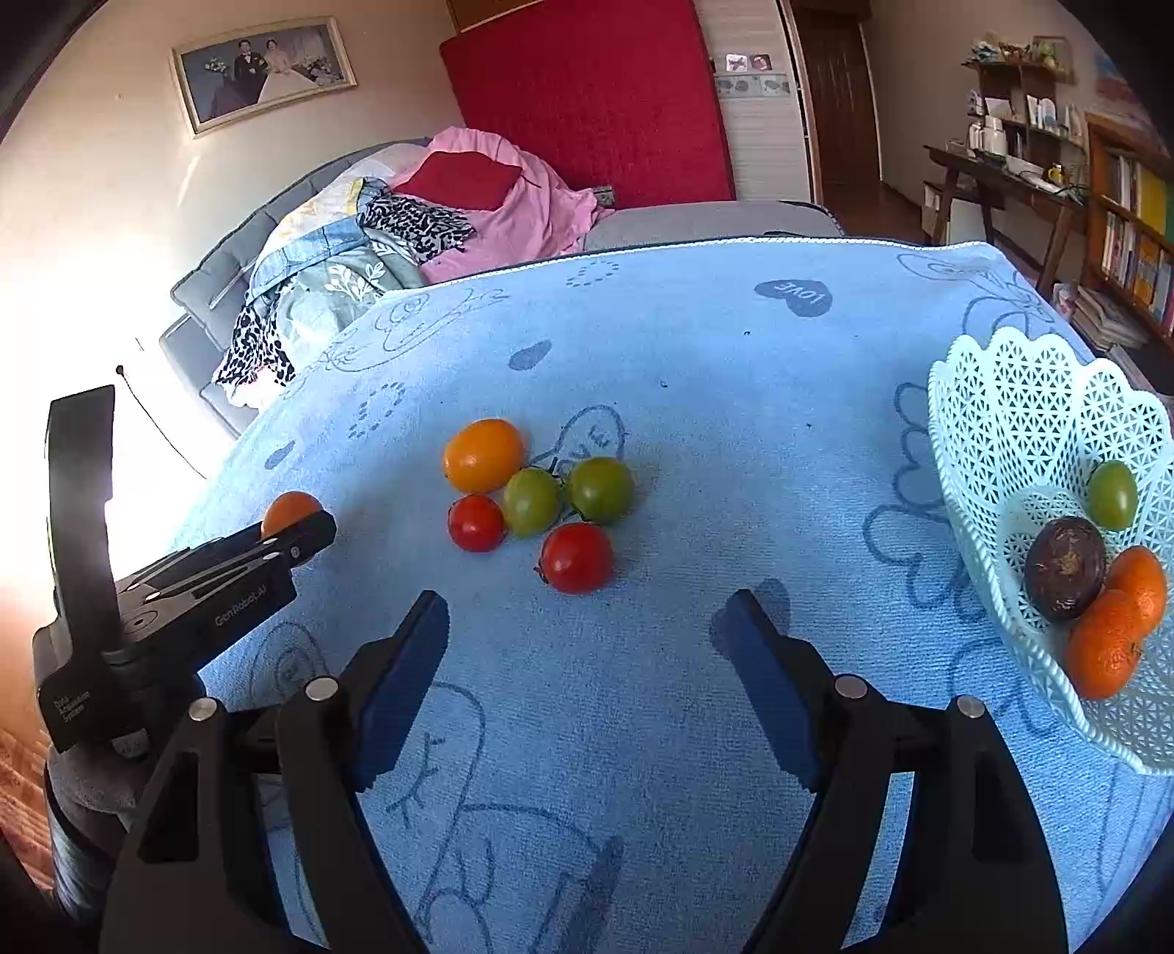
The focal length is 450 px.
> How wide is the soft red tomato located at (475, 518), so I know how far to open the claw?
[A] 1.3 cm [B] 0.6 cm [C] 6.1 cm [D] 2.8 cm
D
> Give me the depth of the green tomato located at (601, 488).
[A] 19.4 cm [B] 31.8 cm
A
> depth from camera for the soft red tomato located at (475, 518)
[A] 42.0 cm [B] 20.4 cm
B
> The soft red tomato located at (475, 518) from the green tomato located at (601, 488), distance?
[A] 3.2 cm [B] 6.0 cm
B
